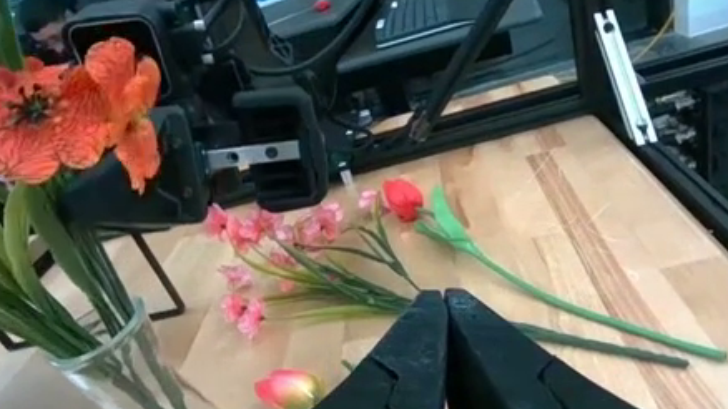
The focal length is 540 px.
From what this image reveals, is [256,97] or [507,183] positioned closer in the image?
[256,97]

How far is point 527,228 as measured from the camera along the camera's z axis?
18.30 inches

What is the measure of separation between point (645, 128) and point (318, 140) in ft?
1.30

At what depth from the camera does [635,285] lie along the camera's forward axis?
0.37 m

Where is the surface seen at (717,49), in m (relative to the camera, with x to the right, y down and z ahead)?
(0.415, -0.182, 0.623)

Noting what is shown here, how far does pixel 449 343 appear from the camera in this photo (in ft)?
0.28

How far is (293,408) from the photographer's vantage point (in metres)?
0.34

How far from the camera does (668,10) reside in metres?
3.08

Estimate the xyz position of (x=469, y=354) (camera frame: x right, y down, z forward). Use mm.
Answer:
(16, 23, 80)

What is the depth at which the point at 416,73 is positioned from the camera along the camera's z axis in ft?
3.00

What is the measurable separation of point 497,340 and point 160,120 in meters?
0.22

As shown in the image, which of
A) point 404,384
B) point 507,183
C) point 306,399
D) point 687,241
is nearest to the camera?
point 404,384

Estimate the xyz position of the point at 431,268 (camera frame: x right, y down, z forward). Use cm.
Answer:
(5.8, 5.5, 45.6)

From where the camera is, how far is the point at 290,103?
10.87 inches

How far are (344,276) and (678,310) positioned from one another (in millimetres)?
253

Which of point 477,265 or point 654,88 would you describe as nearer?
point 477,265

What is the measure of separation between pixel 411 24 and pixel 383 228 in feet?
1.87

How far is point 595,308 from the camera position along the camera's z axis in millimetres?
359

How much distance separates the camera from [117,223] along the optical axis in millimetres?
233

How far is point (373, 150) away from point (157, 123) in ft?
1.42

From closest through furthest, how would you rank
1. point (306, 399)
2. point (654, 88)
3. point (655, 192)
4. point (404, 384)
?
1. point (404, 384)
2. point (306, 399)
3. point (655, 192)
4. point (654, 88)

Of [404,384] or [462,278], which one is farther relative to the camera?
[462,278]

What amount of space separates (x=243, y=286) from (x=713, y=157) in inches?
21.97
